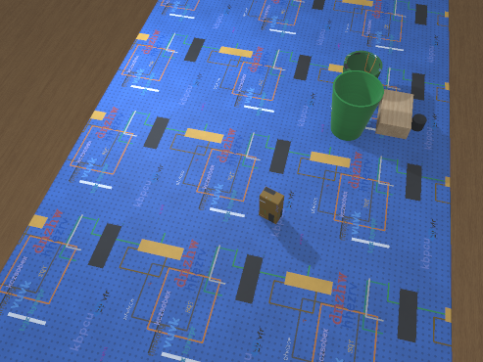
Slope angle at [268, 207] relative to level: 90 degrees
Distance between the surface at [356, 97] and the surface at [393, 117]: 79 millimeters
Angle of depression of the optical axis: 57 degrees
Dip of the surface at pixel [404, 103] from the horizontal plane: 0 degrees
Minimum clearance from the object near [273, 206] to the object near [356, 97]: 192 millimeters
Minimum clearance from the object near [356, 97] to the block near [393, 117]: 20 millimeters
